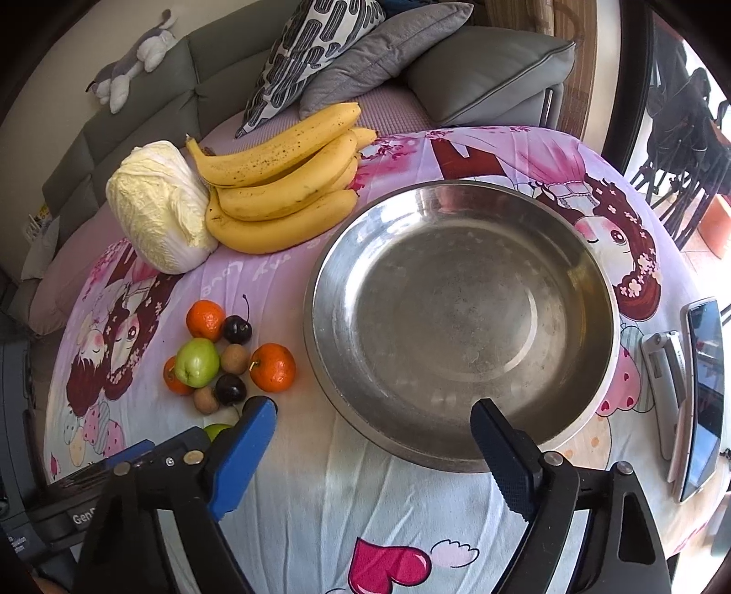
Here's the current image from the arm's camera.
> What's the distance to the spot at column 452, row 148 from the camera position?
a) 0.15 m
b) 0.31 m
b
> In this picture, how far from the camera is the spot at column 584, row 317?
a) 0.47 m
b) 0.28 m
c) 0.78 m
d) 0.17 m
d
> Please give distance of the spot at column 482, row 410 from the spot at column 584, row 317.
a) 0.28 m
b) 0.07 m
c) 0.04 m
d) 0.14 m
d
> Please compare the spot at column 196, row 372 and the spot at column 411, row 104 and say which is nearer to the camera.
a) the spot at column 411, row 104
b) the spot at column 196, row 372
b
